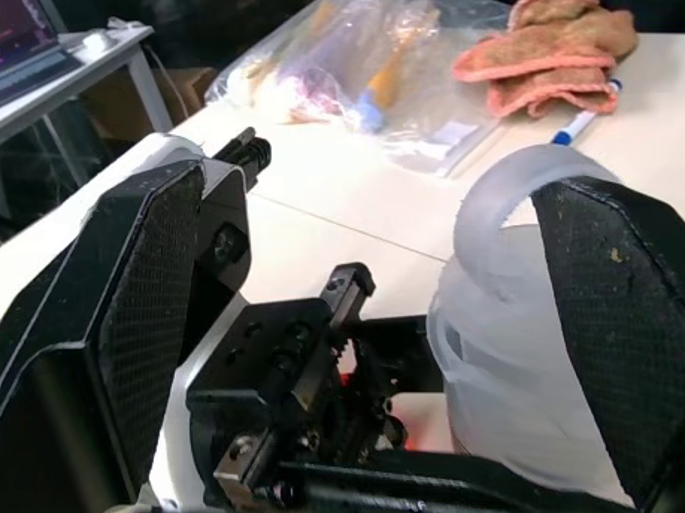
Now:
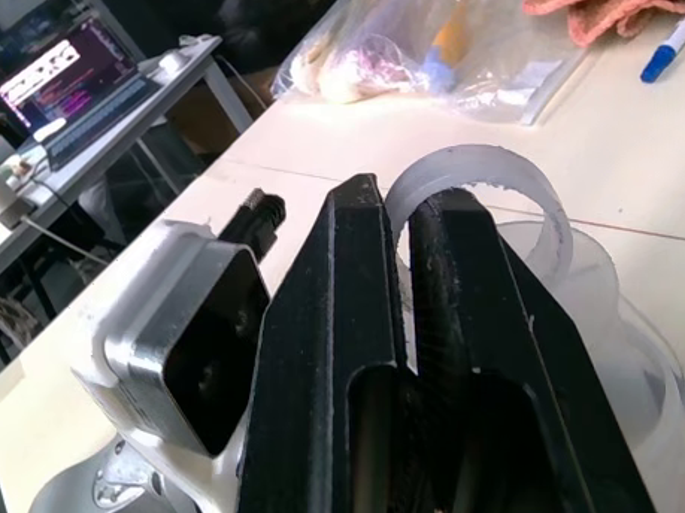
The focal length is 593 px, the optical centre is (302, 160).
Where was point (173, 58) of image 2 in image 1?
[99, 39]
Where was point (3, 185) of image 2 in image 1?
out of view
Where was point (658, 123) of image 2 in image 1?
hidden
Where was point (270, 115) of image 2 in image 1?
[199, 119]
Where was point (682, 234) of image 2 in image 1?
hidden
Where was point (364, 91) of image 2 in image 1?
[297, 116]
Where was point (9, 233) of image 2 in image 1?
out of view
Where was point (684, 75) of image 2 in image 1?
hidden
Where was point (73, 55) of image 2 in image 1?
out of view
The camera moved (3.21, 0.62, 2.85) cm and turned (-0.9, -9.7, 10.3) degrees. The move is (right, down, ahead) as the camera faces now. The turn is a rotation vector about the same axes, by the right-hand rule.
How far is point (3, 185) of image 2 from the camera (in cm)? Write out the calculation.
Same point in image 1: out of view, so can't triangulate
Depth by eye ≈ 145.8 cm
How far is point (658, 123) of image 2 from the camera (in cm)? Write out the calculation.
Same point in image 1: hidden, so can't triangulate
Depth by eye ≈ 40.9 cm
